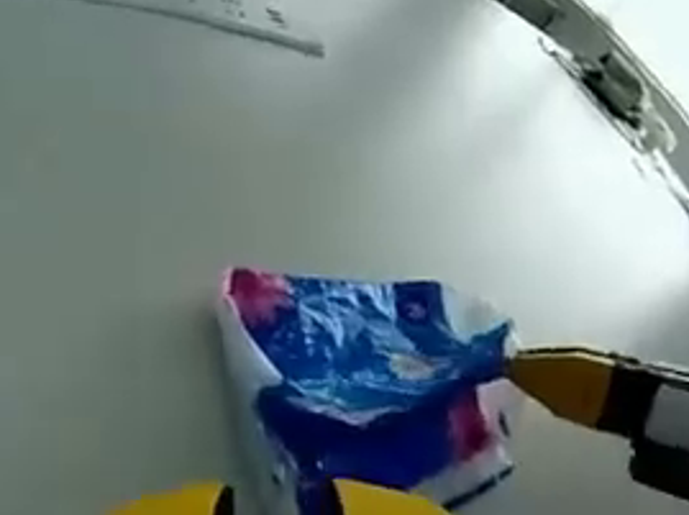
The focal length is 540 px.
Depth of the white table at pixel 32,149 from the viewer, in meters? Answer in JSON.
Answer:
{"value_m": 0.19}
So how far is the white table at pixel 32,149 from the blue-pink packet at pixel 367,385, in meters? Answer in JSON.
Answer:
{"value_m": 0.16}
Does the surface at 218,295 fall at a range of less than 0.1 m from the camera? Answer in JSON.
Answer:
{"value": false}
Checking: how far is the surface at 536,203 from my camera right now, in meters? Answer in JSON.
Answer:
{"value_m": 0.46}
